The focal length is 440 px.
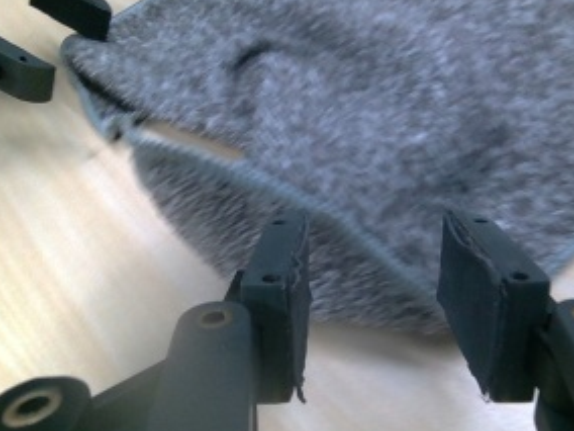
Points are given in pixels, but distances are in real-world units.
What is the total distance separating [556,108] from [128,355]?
197mm

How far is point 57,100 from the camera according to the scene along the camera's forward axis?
26.3cm

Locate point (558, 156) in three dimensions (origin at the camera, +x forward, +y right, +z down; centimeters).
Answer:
(16.4, 10.9, -2.4)

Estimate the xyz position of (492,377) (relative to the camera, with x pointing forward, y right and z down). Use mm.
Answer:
(73, 36, 29)

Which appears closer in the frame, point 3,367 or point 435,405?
point 435,405

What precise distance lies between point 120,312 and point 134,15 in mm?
194

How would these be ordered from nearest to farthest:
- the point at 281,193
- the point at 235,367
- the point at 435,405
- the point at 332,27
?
the point at 235,367, the point at 435,405, the point at 281,193, the point at 332,27

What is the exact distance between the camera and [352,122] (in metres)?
0.197

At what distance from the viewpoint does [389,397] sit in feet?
0.431

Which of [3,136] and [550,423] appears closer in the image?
[550,423]

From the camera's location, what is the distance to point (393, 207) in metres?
0.167

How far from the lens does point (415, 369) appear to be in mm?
134

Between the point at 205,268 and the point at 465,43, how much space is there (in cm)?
16.5

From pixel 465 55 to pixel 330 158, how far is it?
89 millimetres

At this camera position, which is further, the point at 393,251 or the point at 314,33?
the point at 314,33

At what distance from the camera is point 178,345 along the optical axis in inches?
2.64

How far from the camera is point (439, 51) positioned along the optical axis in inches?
8.30

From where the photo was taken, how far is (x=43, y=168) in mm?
231

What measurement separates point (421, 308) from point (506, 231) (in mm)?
50

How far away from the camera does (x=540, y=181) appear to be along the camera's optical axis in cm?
16.0

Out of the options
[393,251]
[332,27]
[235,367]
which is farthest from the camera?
[332,27]

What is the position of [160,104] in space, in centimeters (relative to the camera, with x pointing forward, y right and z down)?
(23.0, -6.3, -5.6)

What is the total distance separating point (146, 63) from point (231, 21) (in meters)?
0.055
